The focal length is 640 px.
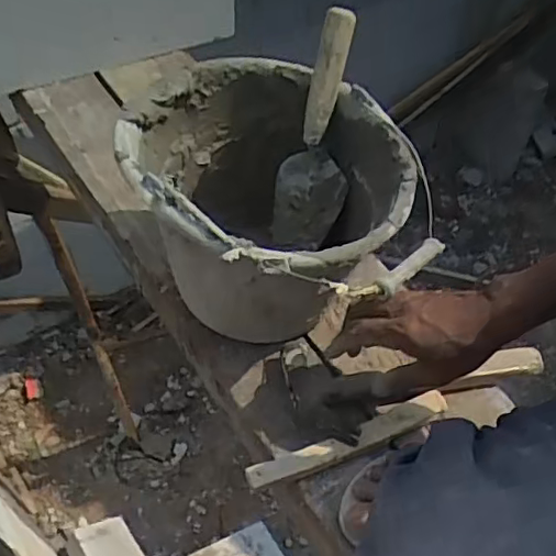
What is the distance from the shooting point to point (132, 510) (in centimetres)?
255.7

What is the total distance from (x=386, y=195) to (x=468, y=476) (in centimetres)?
47.6

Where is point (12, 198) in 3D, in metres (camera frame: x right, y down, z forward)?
(-0.576, -0.170, 1.435)

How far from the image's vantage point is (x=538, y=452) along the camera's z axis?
23.6 centimetres

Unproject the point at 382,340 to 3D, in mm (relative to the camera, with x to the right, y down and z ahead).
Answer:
(97, 58, 585)

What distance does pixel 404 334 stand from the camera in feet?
1.841

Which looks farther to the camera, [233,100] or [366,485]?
[233,100]

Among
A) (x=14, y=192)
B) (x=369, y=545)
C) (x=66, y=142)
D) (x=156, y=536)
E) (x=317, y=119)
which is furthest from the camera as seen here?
(x=156, y=536)

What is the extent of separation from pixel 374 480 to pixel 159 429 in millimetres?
2323

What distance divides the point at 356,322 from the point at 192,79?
321mm

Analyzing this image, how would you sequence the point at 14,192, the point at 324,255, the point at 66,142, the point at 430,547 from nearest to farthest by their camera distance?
1. the point at 430,547
2. the point at 324,255
3. the point at 66,142
4. the point at 14,192

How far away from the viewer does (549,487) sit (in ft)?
0.697

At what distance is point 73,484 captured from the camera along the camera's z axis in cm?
266.8

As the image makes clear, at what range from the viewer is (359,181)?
709mm

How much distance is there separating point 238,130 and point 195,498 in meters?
2.142

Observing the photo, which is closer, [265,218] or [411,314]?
[411,314]

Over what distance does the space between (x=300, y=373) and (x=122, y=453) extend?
2274 mm

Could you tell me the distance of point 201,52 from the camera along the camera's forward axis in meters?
1.132

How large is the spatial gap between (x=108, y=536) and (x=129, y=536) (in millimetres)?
81

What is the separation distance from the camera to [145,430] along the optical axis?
2780 mm

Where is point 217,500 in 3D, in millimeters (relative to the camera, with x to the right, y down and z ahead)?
(-253, 923, 2589)

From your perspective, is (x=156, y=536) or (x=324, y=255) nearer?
(x=324, y=255)

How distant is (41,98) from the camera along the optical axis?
0.993 m
